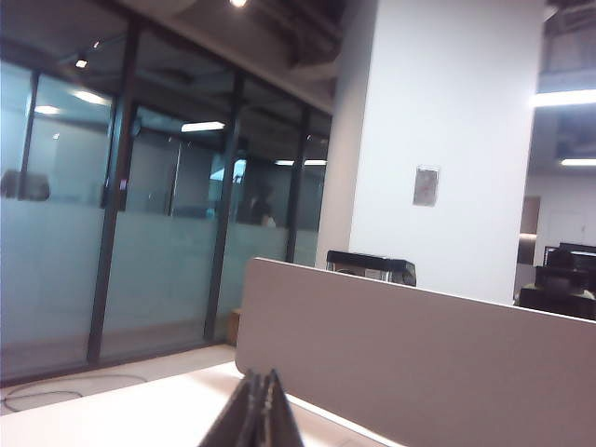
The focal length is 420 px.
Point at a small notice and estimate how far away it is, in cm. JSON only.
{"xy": [426, 186], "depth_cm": 243.3}
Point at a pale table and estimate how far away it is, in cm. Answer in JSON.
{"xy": [120, 414], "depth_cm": 91.1}
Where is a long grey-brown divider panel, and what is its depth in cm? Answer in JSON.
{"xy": [418, 355], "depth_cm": 87.7}
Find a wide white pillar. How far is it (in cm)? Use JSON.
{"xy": [448, 120], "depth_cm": 246.5}
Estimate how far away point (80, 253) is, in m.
2.874
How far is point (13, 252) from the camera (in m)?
2.576
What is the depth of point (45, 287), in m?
2.713
